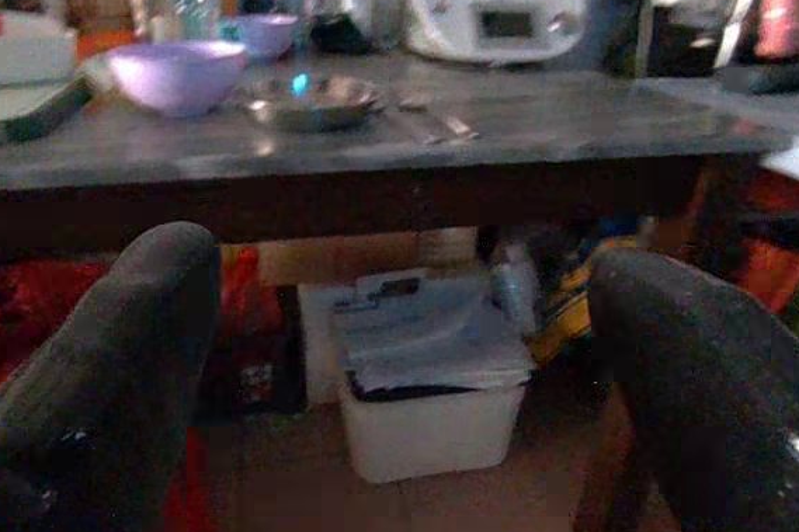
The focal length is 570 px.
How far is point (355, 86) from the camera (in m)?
0.65
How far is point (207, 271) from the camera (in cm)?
9.4
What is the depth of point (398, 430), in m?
1.01
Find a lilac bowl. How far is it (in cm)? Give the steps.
Position in the image: (174, 77)
Endpoints: (117, 79), (239, 79)
Size in the image = 239 − 117 = 122 px
Actual size ≈ 12.4 cm
Depth = focal length × actual size ÷ size in the image = 570 × 12.4 ÷ 122 = 57.9 cm
